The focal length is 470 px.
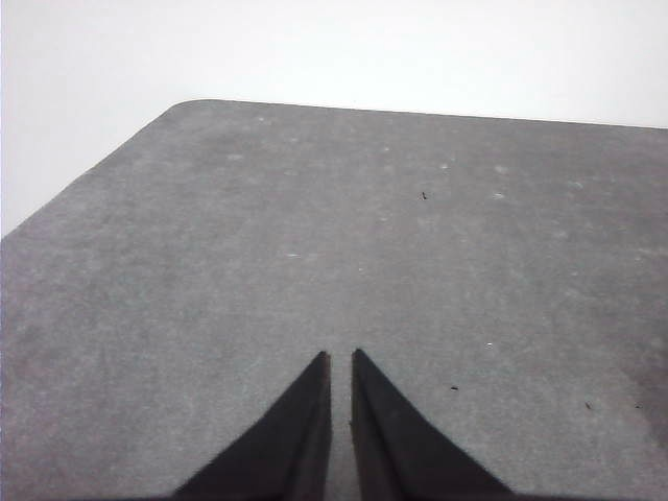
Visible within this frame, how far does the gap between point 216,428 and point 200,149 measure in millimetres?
391

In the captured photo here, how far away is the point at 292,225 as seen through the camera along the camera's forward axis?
41.5cm

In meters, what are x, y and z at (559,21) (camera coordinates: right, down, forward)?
(0.290, -0.306, 0.633)

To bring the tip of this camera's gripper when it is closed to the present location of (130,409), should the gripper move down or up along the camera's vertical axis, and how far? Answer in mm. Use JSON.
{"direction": "down", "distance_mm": 53}

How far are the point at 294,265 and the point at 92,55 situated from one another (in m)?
0.535

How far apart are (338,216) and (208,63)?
39.4 centimetres

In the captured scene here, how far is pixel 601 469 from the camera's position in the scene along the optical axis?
230 mm

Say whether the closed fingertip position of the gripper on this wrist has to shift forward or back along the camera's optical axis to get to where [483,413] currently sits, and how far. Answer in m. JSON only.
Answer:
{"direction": "forward", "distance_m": 0.132}

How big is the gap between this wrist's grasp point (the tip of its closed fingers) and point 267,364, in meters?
0.165

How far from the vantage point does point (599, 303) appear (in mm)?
341

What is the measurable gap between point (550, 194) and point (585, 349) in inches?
9.18

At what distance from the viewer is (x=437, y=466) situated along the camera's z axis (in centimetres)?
7.2

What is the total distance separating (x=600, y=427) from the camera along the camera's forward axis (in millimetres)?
251

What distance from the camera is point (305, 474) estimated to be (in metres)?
0.084

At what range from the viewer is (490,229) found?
425 mm

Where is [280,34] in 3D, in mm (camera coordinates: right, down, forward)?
(-86, -300, 660)

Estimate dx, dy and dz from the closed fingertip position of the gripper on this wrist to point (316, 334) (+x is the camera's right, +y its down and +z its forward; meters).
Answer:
(-0.017, 0.023, 0.178)

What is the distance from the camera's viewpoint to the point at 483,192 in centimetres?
48.9

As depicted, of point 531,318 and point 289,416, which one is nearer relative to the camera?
point 289,416

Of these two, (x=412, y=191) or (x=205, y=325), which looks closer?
(x=205, y=325)

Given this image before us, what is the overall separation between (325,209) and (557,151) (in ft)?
1.096

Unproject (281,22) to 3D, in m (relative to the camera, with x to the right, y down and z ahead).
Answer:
(-0.083, -0.314, 0.652)

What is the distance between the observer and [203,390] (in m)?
0.260

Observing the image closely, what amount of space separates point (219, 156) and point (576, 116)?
0.516 metres

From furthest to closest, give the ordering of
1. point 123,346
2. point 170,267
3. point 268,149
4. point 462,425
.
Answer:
point 268,149, point 170,267, point 123,346, point 462,425

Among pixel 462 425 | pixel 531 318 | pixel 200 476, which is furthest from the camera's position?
pixel 531 318

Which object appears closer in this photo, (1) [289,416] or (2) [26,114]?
(1) [289,416]
